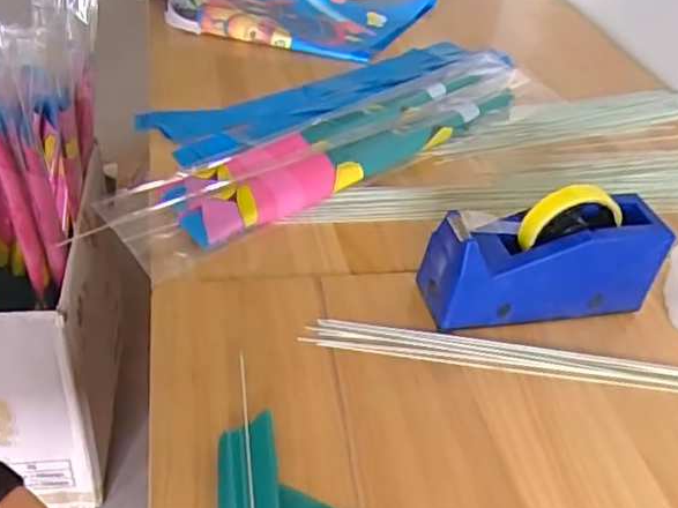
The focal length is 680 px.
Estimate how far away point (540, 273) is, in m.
0.58
